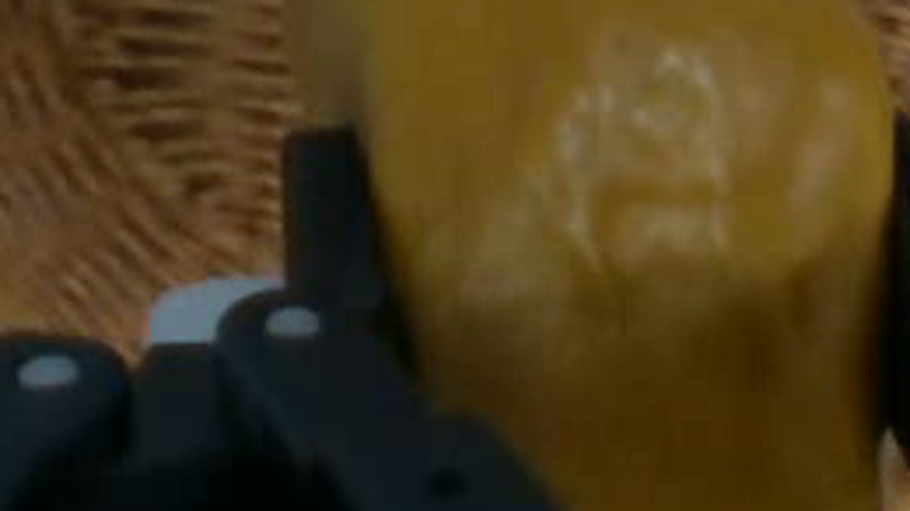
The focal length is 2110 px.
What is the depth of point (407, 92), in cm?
17.8
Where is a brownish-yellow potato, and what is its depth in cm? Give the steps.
Position in the image: (614, 159)
Endpoints: (372, 173), (890, 173)
Span in the image = 890 - 372 = 518 px
Actual span ≈ 4.2 cm
Depth = focal length * actual span / span in the image = 2110 * 4.2 / 518 = 17.1 cm
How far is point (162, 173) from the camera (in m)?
0.39
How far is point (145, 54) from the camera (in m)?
0.40
